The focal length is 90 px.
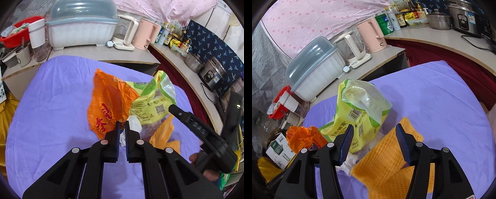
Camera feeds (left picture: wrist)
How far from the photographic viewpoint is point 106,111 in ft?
0.48

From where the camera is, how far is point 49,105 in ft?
0.63

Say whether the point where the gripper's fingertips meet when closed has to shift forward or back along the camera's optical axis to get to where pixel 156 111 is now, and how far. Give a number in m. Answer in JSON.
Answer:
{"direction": "forward", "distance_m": 0.079}

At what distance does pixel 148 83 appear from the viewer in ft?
0.67

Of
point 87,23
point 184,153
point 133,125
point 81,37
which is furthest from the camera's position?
point 81,37

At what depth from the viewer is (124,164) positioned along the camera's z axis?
6.80 inches

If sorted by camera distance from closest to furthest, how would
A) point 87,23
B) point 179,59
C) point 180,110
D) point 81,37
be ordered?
point 180,110 → point 87,23 → point 81,37 → point 179,59

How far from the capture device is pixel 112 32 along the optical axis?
1.421 feet

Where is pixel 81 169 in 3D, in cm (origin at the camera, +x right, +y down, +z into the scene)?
(-3.2, 5.5, 5.3)

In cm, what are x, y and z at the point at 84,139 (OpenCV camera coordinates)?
(-8.4, 8.7, 18.0)

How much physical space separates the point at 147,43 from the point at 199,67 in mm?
512

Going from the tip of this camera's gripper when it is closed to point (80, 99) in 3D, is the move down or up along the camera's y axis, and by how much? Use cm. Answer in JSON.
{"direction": "up", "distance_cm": 3.4}

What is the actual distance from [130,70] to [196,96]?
45.5 cm

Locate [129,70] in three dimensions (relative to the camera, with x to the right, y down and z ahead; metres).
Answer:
(0.028, -0.115, 0.364)

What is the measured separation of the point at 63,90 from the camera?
227mm

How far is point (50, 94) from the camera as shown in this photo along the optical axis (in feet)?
0.68

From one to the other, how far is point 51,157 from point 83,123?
116 millimetres

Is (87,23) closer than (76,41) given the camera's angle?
Yes

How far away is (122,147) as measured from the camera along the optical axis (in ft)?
0.64

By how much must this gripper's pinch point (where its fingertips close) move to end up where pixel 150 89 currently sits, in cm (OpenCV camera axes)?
(6.1, -5.5, 6.7)

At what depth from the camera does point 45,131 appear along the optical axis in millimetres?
154

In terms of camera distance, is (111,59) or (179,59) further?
(179,59)

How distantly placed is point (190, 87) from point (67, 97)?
0.65m

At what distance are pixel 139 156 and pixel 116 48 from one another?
0.59 meters

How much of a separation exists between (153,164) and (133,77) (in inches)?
12.71

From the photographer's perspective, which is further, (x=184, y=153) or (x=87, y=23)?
(x=87, y=23)

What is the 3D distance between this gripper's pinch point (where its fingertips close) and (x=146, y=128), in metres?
0.11
